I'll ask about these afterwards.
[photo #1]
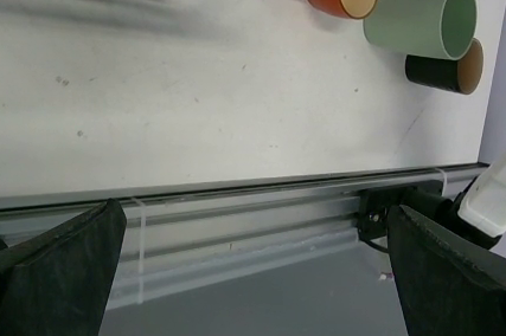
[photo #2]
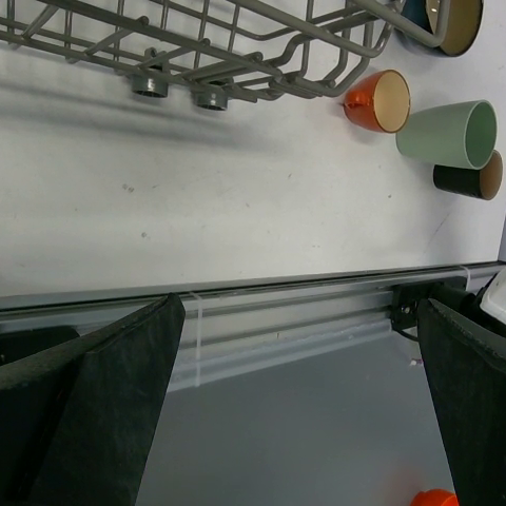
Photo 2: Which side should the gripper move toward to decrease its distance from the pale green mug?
Right.
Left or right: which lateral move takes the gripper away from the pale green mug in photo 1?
Left.
